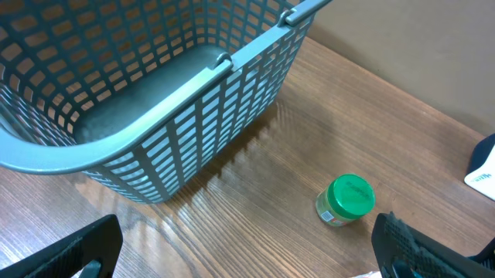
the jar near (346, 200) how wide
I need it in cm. 6.3 cm
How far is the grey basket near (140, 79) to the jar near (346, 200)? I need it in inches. 18.0 in
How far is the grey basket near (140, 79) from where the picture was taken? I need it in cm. 52.7 cm
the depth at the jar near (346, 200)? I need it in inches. 14.7 in
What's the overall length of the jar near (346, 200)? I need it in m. 0.095 m
